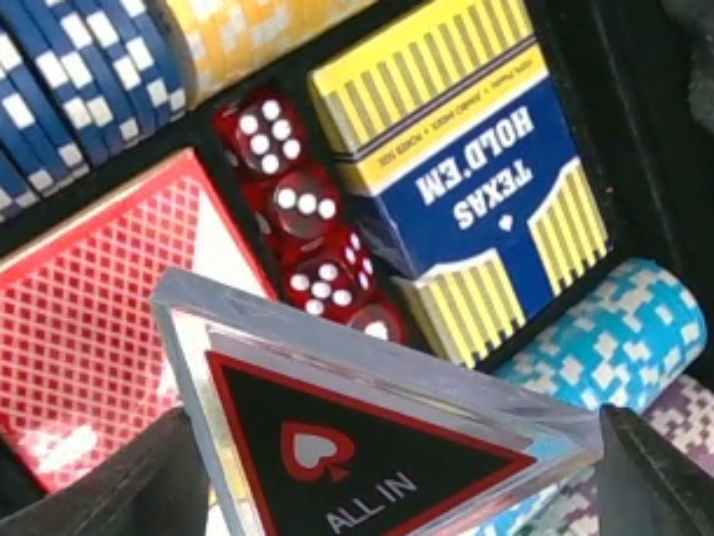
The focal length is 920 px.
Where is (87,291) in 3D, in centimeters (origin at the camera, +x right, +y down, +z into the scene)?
(-5.5, 0.5, 19.4)

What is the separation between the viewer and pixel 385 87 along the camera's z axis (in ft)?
0.734

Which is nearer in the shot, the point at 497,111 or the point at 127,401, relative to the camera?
the point at 127,401

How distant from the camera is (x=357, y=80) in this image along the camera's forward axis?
0.721 feet

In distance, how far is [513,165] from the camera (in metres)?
0.247

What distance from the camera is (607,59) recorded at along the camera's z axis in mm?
241

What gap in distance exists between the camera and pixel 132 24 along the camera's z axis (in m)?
0.173

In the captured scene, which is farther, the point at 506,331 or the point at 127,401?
the point at 506,331

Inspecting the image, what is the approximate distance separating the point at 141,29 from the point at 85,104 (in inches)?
0.67

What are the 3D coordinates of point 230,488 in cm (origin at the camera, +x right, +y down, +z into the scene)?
(-2.0, 3.5, 14.6)

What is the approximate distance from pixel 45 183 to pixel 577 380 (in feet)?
0.481

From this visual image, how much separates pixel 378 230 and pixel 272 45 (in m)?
0.058

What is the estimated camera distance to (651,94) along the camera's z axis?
252 mm

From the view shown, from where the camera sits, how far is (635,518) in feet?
0.369

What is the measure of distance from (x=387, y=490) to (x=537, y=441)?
24 mm

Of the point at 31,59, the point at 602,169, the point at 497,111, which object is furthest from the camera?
the point at 602,169

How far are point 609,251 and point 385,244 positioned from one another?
79 mm

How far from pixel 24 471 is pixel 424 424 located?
0.096 metres

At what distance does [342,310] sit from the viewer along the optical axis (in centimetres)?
22.9

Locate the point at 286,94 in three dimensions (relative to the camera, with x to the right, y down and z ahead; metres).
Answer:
(-0.016, -0.040, 0.216)

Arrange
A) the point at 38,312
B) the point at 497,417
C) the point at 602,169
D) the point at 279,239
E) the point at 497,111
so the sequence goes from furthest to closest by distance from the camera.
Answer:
the point at 602,169 → the point at 497,111 → the point at 279,239 → the point at 38,312 → the point at 497,417

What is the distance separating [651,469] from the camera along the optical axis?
0.350 feet
